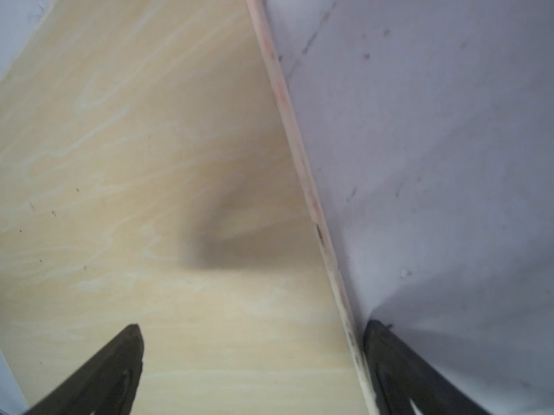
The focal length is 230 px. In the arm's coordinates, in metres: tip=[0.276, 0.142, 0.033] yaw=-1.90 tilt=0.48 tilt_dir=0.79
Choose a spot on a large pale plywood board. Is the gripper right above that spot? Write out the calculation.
Large pale plywood board: pixel (115, 195)
Going straight down, the gripper lands at: (268, 307)
Offset right in the picture ≈ -0.092 m
Offset up in the picture ≈ 0.043 m
Picture right, in the arm's axes = (cos(yaw), sin(yaw)) = (cos(-1.90), sin(-1.90)) = (-0.323, -0.946)
Picture up, in the arm's axes = (-sin(yaw), cos(yaw)) = (0.946, -0.323)
Move = offset right × picture right + offset up × picture up = -0.092 × (-0.323, -0.946) + 0.043 × (0.946, -0.323) = (0.070, 0.073) m
Goal = tip + move = (0.276, 0.142) + (0.070, 0.073) = (0.346, 0.215) m
Distance to move = √(0.070² + 0.073²) = 0.101 m
Lined up (within 0.02 m)? 0.101 ≥ 0.02, so no
